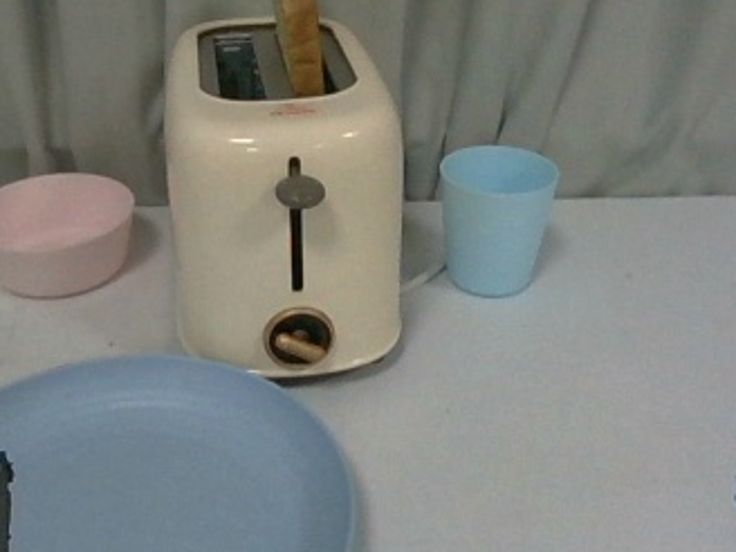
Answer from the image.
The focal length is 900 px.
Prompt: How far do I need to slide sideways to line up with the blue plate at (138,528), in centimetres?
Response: 7.0 cm left

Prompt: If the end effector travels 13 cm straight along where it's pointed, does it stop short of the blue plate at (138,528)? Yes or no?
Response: yes

